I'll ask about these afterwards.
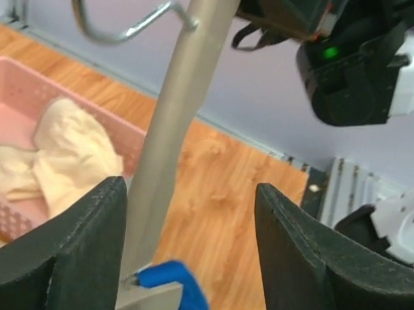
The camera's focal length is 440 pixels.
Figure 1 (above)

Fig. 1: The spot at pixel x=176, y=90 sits 15.7 cm from the camera.
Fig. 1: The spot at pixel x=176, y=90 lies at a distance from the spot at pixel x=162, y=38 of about 71.7 cm.
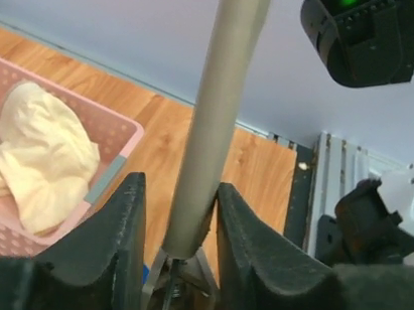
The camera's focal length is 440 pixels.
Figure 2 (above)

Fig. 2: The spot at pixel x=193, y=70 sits 80.5 cm from the camera.
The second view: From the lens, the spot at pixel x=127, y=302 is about 8.1 cm away.
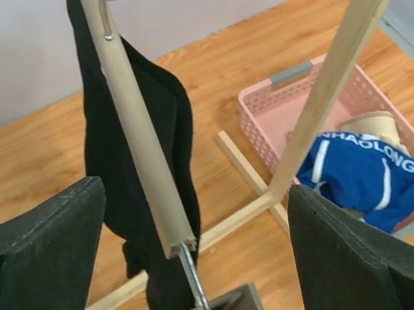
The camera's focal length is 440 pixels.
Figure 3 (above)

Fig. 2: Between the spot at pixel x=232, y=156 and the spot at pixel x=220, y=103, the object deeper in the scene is the spot at pixel x=232, y=156.
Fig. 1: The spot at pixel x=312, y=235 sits 9.8 cm from the camera.
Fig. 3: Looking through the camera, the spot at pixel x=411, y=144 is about 66.0 cm away.
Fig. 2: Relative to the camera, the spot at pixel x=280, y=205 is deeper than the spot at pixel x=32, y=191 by 14.7 cm.
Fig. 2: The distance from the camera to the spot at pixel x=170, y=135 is 67.2 cm.
